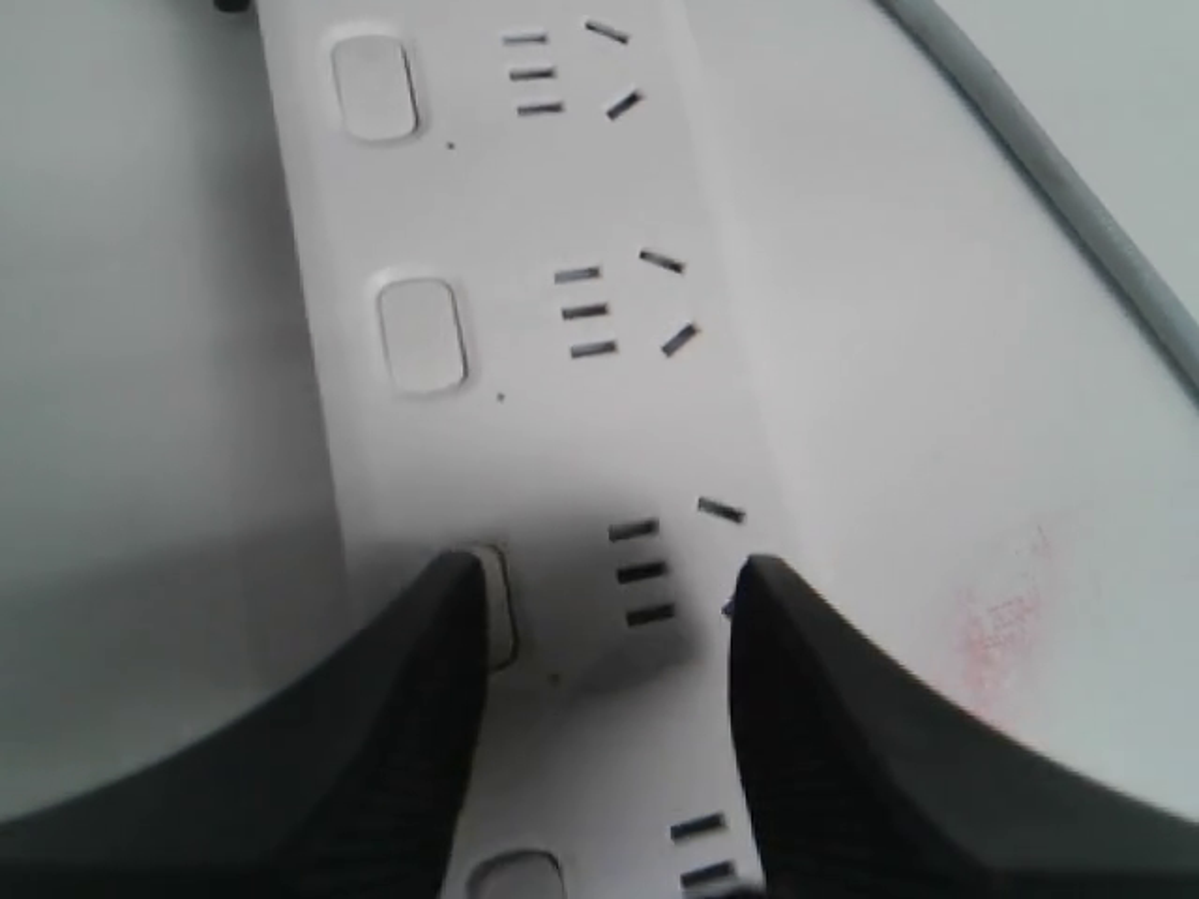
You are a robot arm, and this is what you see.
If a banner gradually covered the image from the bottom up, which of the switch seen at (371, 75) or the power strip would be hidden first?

the power strip

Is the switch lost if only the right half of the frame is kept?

yes

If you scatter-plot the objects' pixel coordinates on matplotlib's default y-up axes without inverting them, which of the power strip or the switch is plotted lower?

the switch

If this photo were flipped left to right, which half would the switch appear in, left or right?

right

